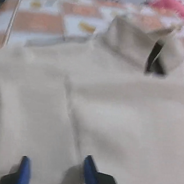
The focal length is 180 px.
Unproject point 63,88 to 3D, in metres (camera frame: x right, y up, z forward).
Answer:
(-0.028, 0.003, 0.174)

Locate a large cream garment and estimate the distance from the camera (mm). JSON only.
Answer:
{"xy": [128, 113], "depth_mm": 185}

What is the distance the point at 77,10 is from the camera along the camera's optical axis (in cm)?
39.4

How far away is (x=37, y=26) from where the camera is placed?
29.6cm

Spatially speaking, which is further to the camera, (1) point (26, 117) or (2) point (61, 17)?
(2) point (61, 17)

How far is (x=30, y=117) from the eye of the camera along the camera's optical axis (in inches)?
5.65

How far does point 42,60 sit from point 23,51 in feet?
0.09

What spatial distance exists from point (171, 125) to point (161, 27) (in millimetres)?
356

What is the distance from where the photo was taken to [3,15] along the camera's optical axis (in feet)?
1.00

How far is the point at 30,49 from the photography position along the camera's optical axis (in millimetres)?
219

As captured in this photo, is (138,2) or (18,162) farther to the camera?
(138,2)

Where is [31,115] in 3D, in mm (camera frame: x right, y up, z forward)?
(-51, -19, 145)

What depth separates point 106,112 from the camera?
0.17m

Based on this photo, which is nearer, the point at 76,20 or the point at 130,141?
the point at 130,141

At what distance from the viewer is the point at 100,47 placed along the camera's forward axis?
0.27 m

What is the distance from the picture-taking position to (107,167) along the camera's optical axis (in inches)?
5.37

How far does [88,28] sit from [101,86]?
0.18 metres

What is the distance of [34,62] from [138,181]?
0.549ft
